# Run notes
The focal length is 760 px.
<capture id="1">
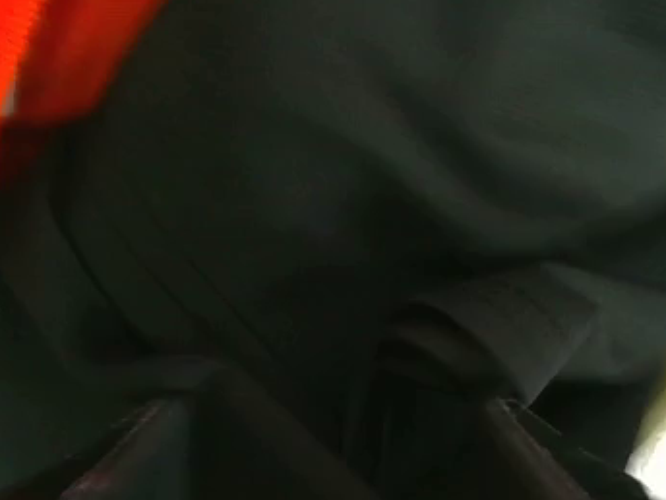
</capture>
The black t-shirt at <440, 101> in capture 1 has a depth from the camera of five inches.
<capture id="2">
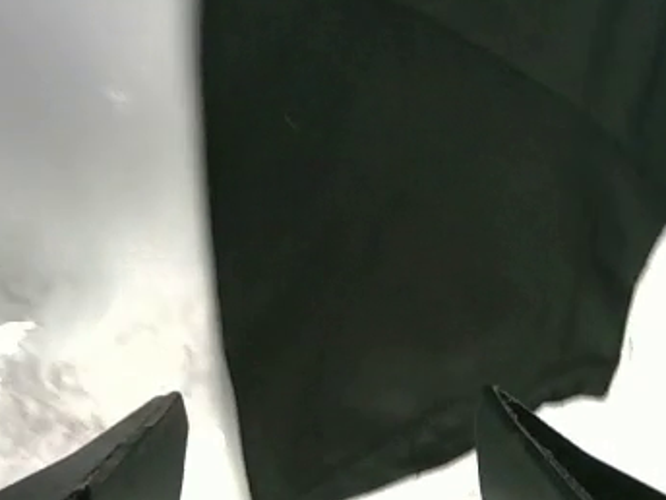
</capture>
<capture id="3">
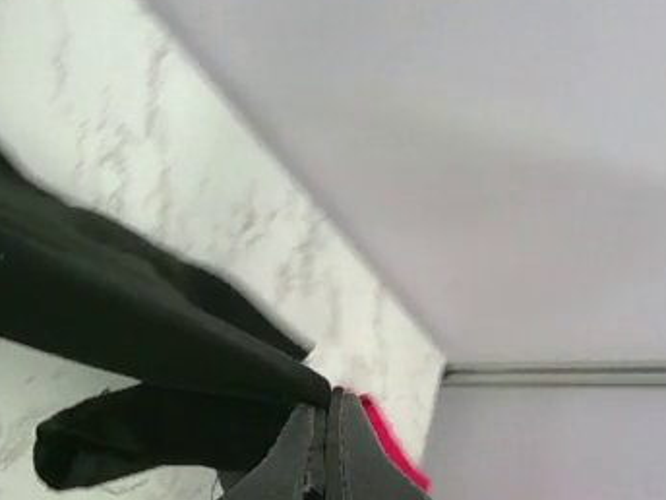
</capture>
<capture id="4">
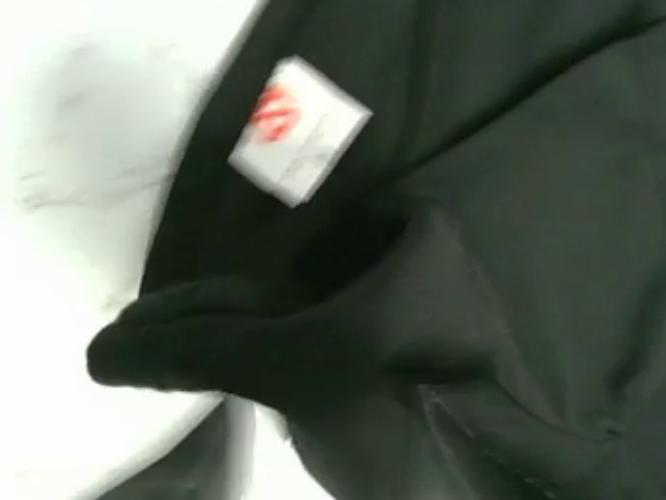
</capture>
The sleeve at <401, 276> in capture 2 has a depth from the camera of eight inches.
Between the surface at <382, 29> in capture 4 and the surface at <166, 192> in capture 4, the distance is three inches.
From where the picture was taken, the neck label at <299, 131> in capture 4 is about eight inches away.
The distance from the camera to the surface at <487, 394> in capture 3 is forty-four inches.
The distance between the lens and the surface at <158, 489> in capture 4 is five inches.
